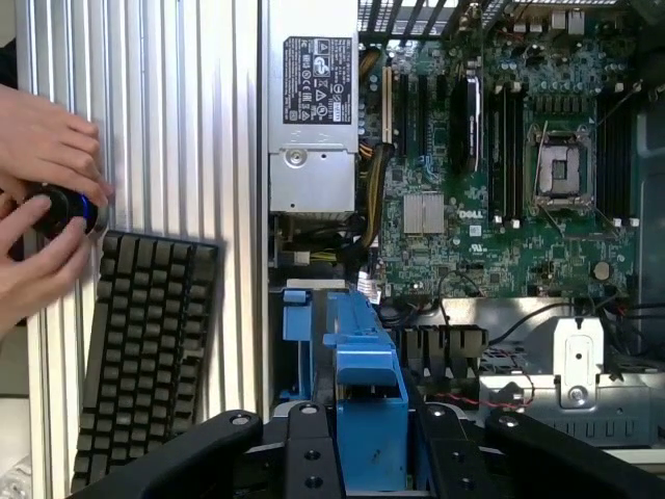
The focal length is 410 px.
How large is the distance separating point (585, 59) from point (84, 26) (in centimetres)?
57.0

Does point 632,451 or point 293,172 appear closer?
point 293,172

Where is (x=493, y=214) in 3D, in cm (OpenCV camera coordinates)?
(17.6, -4.3, 44.7)

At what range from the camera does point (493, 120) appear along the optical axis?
44.7cm

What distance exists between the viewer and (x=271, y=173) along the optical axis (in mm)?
302

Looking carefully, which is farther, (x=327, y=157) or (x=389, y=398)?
(x=327, y=157)

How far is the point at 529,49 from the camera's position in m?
0.45

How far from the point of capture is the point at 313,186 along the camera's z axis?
303 millimetres

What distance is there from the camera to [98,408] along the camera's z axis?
440 mm

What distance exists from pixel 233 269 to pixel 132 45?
28.1 centimetres

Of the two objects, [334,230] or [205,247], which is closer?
[334,230]

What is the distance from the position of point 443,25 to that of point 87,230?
0.44 metres

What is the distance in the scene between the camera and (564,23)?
426mm

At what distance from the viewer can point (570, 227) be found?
460mm

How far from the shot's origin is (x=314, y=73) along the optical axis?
30.0cm

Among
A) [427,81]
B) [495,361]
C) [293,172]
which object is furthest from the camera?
[427,81]

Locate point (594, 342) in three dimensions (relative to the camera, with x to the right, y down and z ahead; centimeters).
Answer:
(24.6, 8.3, 37.9)

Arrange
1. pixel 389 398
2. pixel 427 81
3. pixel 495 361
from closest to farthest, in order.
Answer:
1. pixel 389 398
2. pixel 495 361
3. pixel 427 81

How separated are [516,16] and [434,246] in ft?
0.85

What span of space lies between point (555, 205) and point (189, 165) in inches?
16.35

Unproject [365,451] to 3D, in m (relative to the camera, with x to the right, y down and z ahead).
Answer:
(0.009, 0.054, 0.111)

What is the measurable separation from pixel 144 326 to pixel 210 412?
12.6 centimetres

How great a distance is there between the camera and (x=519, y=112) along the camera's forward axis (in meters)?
0.45
